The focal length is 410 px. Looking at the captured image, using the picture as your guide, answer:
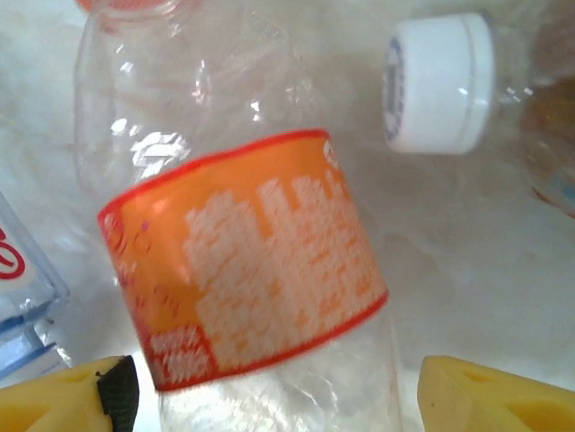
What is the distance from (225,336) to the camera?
0.243 feet

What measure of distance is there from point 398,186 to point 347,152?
0.063ft

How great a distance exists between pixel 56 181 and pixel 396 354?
12.6 cm

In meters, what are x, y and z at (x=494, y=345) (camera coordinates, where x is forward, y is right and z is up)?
(0.130, 0.066, -0.041)

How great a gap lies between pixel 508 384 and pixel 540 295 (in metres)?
0.066

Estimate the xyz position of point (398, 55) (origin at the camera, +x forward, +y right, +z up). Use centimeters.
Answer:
(9.2, 2.5, 3.6)

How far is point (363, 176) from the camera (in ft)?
0.426

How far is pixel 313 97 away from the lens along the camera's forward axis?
130mm

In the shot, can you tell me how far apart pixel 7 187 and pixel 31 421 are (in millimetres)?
96

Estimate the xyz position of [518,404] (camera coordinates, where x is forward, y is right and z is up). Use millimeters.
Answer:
(70, 40, -32)

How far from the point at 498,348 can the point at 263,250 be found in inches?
3.79

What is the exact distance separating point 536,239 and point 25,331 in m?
0.149

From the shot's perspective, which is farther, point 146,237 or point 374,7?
point 374,7

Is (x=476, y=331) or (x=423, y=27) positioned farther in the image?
(x=476, y=331)

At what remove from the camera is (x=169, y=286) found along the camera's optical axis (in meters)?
0.076

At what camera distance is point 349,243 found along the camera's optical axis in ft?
0.276

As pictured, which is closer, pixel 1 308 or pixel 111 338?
pixel 1 308

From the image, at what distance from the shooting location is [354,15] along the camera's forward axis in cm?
12.8

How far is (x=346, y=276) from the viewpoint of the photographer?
8.1 centimetres

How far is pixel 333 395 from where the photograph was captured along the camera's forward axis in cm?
8.4

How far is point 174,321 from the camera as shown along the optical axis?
0.075m
